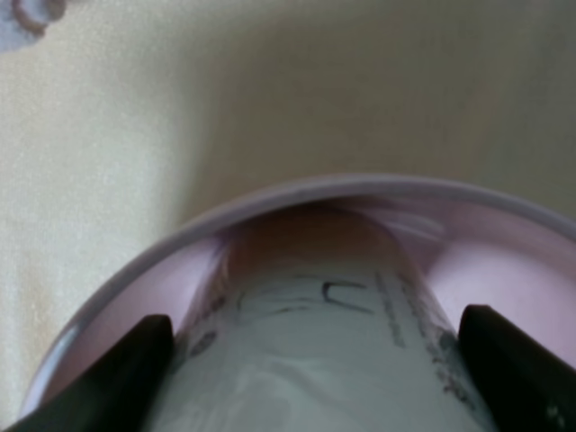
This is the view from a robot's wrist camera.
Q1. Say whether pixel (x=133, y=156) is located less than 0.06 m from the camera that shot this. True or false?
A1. false

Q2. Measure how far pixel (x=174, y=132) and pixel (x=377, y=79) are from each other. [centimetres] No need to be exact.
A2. Approximately 6 cm.

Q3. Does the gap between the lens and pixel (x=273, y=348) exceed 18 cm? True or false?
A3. false

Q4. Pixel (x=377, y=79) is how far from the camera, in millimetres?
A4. 147 mm.

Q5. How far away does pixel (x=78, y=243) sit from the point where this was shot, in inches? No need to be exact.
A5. It's roughly 6 in from the lens.

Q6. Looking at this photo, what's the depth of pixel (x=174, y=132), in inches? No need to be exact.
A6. Around 6 in.

